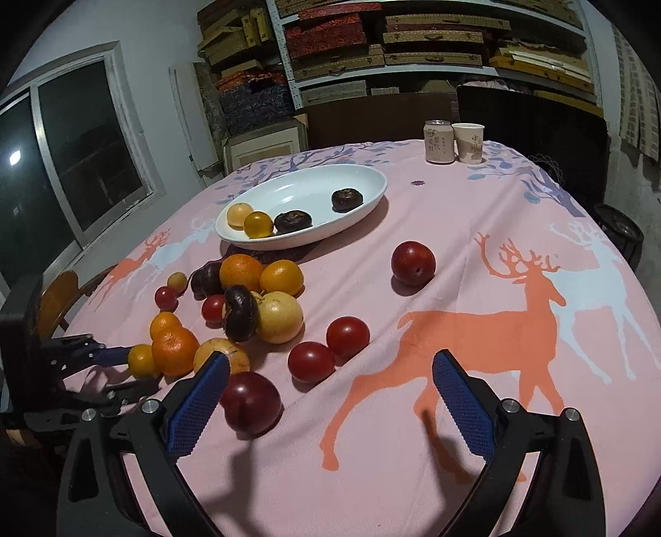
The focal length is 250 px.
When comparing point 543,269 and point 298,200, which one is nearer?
point 543,269

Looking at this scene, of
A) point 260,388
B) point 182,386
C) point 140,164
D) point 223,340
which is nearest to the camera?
point 182,386

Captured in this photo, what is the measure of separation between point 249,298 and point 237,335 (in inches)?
1.09

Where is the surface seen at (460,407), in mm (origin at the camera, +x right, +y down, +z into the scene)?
(48, 47, 78)

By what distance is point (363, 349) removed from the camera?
169mm

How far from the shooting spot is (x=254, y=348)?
0.198 meters

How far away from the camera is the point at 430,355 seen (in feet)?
0.536

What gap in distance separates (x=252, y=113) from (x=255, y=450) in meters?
1.871

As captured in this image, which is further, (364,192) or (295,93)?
(295,93)

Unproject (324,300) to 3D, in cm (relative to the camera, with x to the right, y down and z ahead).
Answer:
(-0.7, 1.6, 22.5)

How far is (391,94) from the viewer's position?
106.7 cm

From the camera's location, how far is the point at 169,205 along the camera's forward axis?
50.38 inches

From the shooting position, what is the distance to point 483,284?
0.200m

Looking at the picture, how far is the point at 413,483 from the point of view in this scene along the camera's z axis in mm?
100

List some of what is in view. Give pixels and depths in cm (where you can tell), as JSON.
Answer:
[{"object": "lone red plum", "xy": [413, 262], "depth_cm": 19.9}, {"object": "drink can", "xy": [439, 141], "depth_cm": 42.6}, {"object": "paper cup", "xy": [468, 143], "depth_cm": 41.1}, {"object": "wooden chair", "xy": [58, 302]}]

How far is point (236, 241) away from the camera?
0.275 m

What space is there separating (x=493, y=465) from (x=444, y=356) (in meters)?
0.059

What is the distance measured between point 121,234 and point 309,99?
1334 mm
